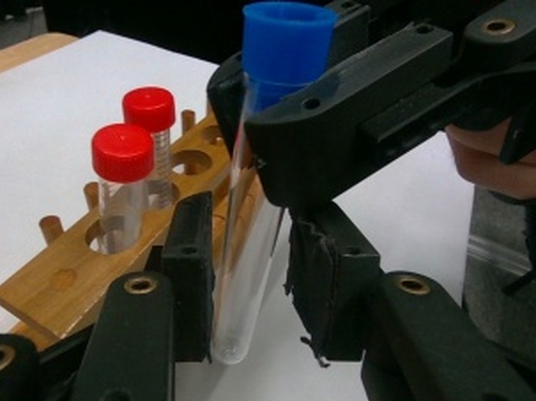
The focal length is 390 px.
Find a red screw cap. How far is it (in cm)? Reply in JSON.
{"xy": [122, 145], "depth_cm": 12.7}
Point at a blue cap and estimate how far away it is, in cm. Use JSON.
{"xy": [282, 62], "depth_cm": 7.4}
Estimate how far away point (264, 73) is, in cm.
7.6
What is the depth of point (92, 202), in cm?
20.4
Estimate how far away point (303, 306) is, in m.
0.090
